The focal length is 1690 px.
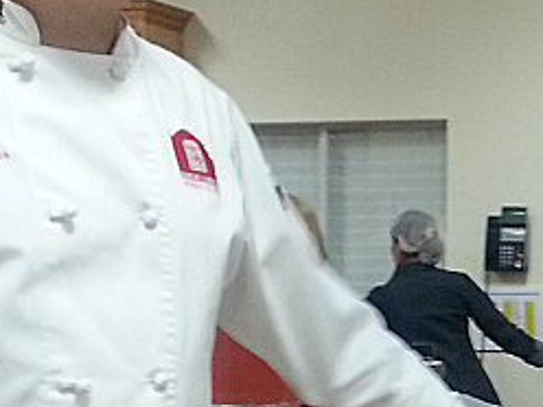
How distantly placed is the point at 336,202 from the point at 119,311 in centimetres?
477

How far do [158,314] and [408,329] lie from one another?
4.02 m

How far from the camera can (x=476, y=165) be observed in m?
6.03

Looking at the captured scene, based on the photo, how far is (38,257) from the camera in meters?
1.50

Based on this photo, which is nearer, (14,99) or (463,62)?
(14,99)

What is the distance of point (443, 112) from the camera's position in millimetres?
6095

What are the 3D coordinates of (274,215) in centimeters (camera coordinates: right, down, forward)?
(0, 1, 183)

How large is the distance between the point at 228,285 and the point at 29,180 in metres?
0.34

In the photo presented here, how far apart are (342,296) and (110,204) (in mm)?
366

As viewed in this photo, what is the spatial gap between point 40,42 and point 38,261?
265 mm

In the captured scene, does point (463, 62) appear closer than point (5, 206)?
No

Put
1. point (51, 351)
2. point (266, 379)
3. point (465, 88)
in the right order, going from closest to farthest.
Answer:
point (51, 351) < point (266, 379) < point (465, 88)

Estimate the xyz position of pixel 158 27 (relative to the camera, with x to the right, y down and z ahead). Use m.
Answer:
(-0.42, -0.65, 6.26)

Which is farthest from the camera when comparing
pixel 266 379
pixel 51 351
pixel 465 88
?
pixel 465 88

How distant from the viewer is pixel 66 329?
151 cm

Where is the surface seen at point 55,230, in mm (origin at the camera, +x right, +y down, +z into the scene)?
(-193, 24, 1525)

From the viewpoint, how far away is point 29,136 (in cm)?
158

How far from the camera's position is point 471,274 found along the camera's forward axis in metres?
6.00

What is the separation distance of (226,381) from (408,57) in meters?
3.54

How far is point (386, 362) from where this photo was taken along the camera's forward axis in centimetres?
187

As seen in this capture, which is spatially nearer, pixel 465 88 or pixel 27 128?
pixel 27 128

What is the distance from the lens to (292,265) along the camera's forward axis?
71.6 inches

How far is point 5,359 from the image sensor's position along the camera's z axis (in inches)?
58.0
